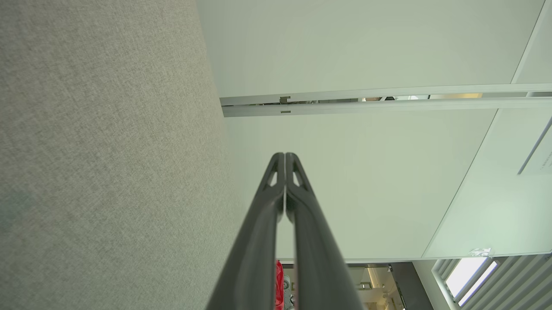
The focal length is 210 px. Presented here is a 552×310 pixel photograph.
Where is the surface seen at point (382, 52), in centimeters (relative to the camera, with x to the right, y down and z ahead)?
(32.1, -28.8, 63.3)

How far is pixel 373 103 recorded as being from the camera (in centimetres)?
71.9

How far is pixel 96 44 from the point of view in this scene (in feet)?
0.50

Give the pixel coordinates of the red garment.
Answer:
(278, 284)

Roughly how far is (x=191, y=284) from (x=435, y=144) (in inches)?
35.50

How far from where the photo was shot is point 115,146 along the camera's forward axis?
16.9 cm

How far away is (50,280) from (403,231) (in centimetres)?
128.2

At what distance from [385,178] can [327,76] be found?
511mm

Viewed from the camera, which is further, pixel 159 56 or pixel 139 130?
pixel 159 56

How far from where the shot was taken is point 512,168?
82.3cm

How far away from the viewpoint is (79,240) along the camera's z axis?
0.14m

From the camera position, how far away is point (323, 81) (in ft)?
2.27

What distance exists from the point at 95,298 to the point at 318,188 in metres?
0.85

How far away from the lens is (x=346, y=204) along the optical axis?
98.0 centimetres

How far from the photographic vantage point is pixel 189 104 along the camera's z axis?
0.947 ft

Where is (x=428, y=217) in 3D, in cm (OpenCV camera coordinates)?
(74.0, 34.7, 100.2)

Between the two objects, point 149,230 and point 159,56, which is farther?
point 159,56
